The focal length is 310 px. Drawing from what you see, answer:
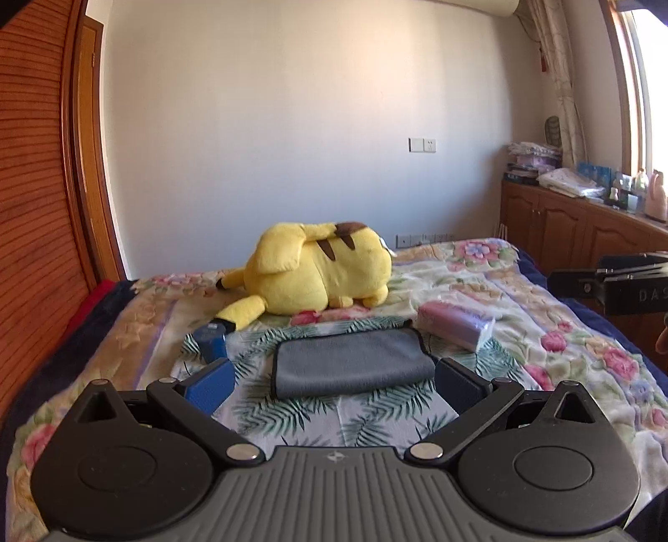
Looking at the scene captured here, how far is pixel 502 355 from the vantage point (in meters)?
0.545

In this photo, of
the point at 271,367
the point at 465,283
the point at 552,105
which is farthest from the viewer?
the point at 552,105

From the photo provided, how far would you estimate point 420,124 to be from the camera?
1554 mm

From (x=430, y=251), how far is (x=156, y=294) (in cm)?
92.6

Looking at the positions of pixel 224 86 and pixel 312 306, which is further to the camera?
pixel 224 86

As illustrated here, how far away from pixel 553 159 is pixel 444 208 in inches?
30.99

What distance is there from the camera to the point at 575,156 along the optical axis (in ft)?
4.127

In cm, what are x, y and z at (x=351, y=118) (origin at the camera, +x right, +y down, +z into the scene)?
(7.7, -92.5, 150.9)

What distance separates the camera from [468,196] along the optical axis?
69.12 inches

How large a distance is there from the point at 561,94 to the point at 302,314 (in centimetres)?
186.6

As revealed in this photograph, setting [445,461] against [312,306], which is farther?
[312,306]

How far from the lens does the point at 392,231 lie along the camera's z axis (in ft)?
5.926

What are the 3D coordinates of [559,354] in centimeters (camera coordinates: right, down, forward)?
(49.0, 14.4, 54.8)

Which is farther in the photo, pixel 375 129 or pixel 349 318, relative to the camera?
pixel 375 129

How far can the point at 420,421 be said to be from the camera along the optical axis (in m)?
0.421

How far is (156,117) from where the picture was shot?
1328mm

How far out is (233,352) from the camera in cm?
60.1

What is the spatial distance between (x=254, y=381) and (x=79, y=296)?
2.044 feet

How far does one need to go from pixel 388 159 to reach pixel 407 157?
11.5 centimetres

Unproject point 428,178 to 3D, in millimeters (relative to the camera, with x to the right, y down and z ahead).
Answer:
(531, -646, 1691)

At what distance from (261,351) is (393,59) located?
1675mm

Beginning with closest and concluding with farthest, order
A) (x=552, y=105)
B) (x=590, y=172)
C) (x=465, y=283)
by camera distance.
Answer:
(x=465, y=283) → (x=590, y=172) → (x=552, y=105)

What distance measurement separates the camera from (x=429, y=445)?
62mm
